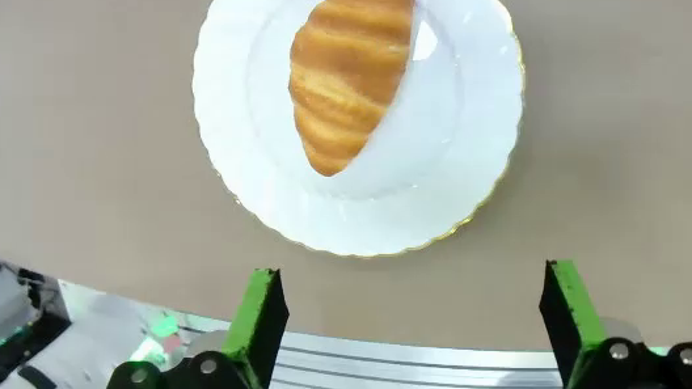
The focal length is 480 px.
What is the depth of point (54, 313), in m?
1.48
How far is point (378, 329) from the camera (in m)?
0.34
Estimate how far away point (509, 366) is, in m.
0.50
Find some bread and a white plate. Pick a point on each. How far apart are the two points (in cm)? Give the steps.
Bread: pixel (350, 51), depth ≈ 25.0 cm
White plate: pixel (434, 157), depth ≈ 29.9 cm
Gap across the image ≈ 7.6 cm
Depth gap = 29.9 - 25.0 = 4.9 cm
Straight-line distance = sqrt(gap across the image^2 + depth gap^2) = sqrt(7.6^2 + 4.9^2) = 9.0 cm
